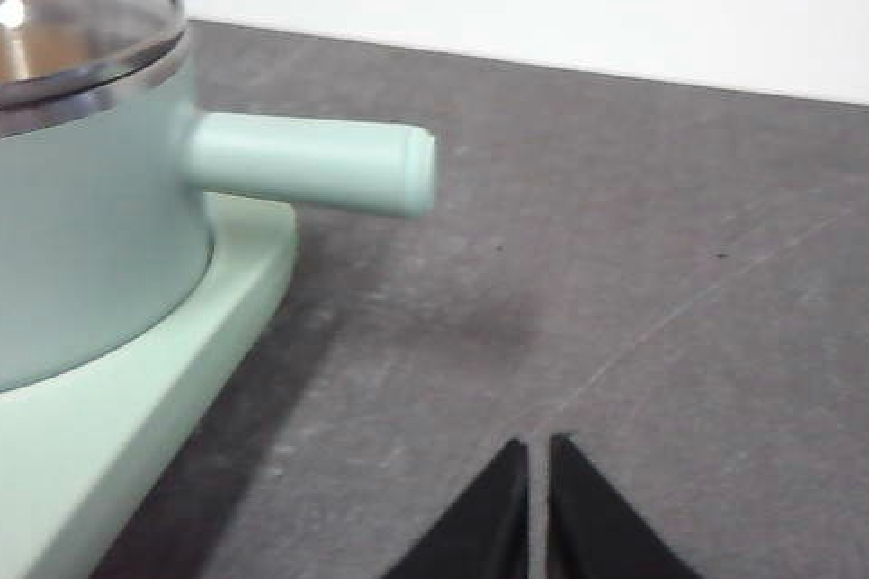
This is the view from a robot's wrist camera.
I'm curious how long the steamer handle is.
8.1 centimeters.
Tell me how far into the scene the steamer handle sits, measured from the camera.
26.3 centimeters.
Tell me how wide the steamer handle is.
2.9 centimeters.
